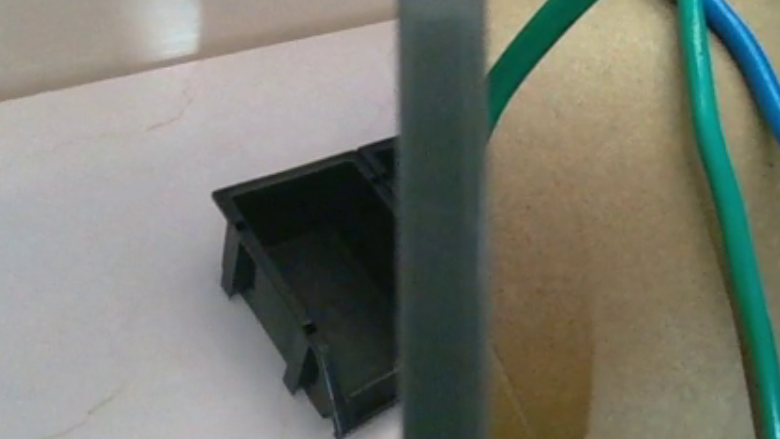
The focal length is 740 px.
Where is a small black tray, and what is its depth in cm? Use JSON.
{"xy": [310, 229], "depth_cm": 59.5}
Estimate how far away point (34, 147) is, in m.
0.572
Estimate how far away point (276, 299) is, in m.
0.489
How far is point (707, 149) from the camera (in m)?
0.092
